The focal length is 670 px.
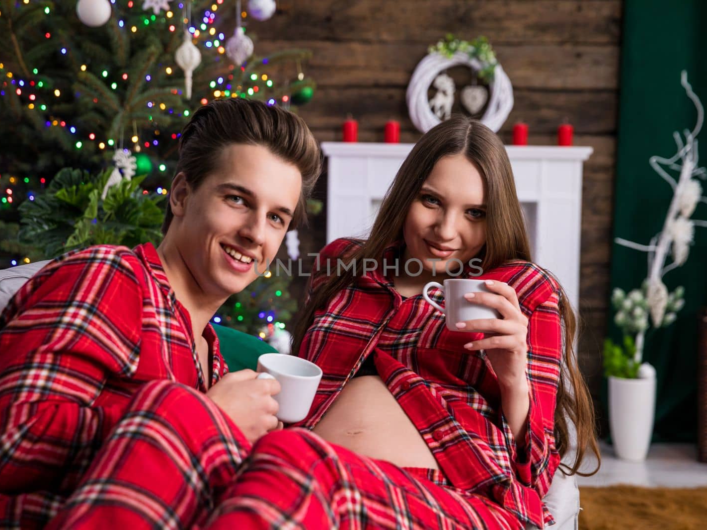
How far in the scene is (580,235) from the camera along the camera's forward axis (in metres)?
3.97

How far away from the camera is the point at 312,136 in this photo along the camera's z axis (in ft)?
4.41

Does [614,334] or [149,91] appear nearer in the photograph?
[149,91]

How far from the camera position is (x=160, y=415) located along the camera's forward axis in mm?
859

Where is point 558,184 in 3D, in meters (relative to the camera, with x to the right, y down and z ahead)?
(1.17, -0.46, 3.80)

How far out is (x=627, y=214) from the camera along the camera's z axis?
3873 mm

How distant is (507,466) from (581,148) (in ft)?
9.32

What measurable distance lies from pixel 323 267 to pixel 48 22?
6.18 feet

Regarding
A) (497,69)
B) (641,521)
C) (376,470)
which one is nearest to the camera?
(376,470)

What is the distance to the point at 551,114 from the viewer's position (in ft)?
12.9

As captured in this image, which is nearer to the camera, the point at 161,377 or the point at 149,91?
the point at 161,377

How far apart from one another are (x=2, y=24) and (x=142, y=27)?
526mm

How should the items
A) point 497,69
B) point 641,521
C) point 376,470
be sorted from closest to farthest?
point 376,470
point 641,521
point 497,69

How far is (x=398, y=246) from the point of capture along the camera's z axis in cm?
168

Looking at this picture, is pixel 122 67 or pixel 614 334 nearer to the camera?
pixel 122 67

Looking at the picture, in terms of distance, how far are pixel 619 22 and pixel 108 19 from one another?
2.85 m

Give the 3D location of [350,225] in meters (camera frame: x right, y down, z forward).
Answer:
(-0.02, -0.23, 3.84)

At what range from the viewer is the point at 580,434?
1523 mm

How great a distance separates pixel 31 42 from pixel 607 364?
318cm

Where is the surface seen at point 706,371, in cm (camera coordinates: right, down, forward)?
(181, 54, 339)

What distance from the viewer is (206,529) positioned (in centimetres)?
78

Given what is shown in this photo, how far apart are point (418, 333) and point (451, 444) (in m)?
0.28

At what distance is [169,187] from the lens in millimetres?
2948
